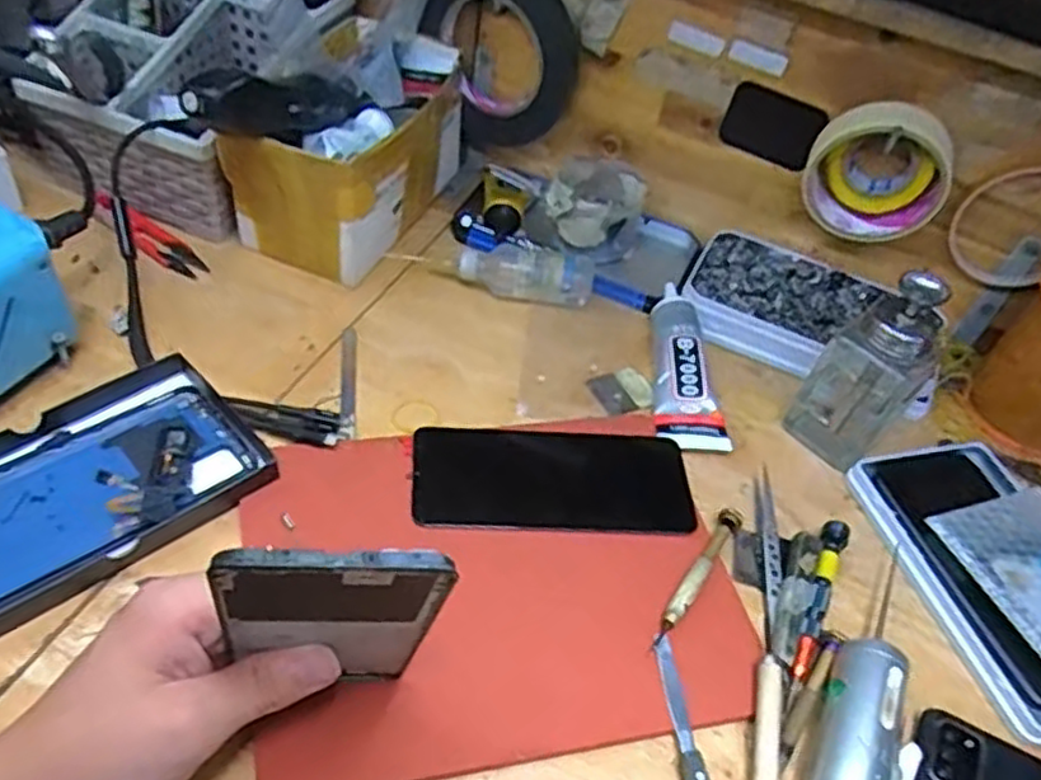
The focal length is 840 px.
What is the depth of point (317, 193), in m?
0.545
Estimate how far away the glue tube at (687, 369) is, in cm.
53.9
